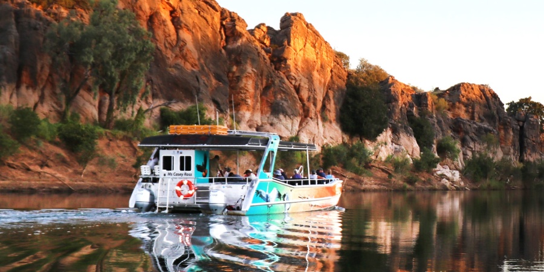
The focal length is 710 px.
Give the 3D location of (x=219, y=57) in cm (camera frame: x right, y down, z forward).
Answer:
(-511, -762, 6881)

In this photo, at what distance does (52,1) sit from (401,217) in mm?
37359

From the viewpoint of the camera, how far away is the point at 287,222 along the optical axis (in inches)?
1032

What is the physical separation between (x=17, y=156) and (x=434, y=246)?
3418 centimetres

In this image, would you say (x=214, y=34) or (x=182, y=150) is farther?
(x=214, y=34)

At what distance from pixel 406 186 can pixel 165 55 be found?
27.4m

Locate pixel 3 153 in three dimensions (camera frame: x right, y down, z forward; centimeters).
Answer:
(-1708, 109, 4525)

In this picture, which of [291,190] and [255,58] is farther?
[255,58]

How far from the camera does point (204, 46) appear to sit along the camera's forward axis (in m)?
67.6

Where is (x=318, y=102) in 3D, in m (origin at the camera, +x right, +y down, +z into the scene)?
(5.09, -3.69, 78.31)

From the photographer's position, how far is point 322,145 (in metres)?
75.4

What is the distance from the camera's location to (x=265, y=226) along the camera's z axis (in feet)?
78.2

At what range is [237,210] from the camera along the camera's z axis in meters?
27.2

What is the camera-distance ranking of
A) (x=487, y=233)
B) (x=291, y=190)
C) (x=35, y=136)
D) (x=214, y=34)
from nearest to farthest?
(x=487, y=233), (x=291, y=190), (x=35, y=136), (x=214, y=34)

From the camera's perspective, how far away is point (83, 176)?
48469mm

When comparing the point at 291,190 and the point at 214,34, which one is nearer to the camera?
the point at 291,190

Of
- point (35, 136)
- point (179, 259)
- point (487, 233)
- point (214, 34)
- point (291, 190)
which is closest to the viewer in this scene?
point (179, 259)

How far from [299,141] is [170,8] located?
18.3 meters

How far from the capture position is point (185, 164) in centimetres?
2867

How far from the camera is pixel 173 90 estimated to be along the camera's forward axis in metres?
63.0

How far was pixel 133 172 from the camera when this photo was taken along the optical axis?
50812 mm

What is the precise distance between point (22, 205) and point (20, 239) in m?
13.1

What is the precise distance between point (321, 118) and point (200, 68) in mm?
18167
